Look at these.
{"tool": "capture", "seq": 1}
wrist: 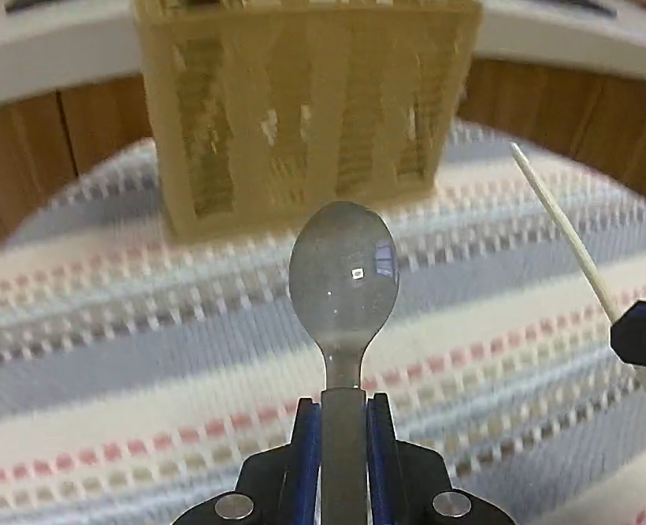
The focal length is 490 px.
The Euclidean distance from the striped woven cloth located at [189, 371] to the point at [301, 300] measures 12 cm.
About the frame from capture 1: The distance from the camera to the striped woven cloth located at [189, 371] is 23 cm.
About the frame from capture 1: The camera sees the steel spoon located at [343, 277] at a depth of 14 cm.
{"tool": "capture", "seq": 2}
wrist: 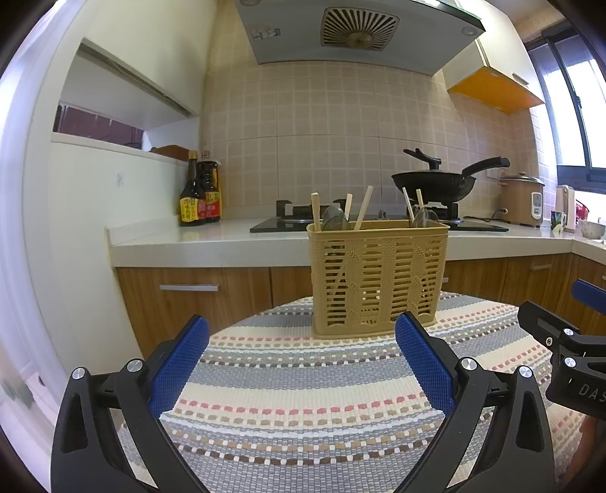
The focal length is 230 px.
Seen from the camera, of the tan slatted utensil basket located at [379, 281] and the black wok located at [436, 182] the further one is the black wok.
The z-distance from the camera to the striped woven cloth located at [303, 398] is 20 cm.
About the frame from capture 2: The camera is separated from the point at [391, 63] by 80 cm.
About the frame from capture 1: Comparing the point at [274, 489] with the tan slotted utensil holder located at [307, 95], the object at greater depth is the tan slotted utensil holder located at [307, 95].
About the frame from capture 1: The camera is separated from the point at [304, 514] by 8 cm.
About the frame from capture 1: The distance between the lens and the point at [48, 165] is 37 cm.
